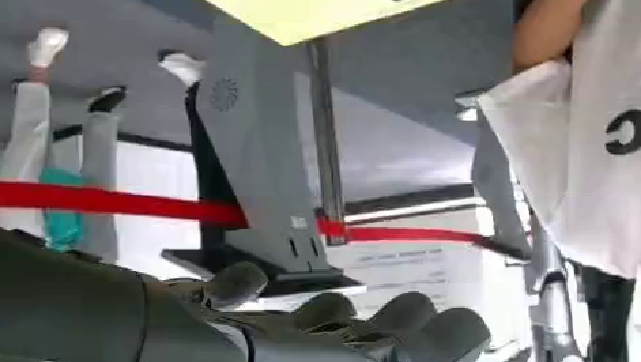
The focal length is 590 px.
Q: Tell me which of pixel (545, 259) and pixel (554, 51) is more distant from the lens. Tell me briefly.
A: That's pixel (545, 259).
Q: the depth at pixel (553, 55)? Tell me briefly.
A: I'd estimate 2.9 ft.
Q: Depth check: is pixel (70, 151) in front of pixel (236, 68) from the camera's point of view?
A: No
